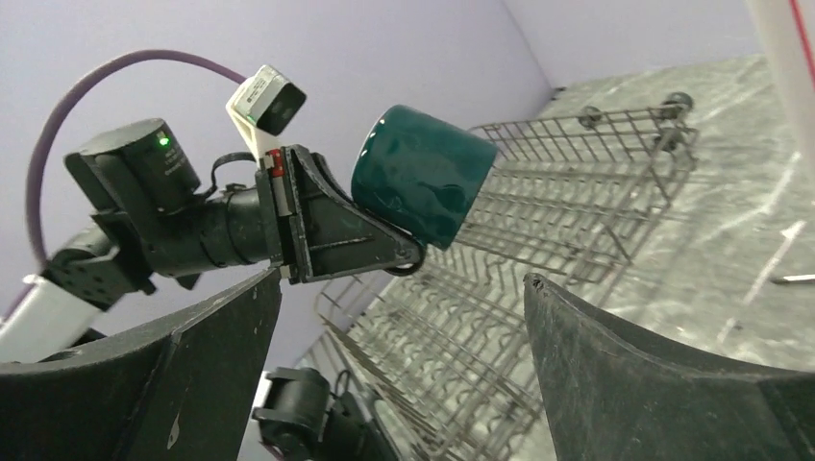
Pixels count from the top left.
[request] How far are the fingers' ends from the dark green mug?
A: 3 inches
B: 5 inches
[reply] B
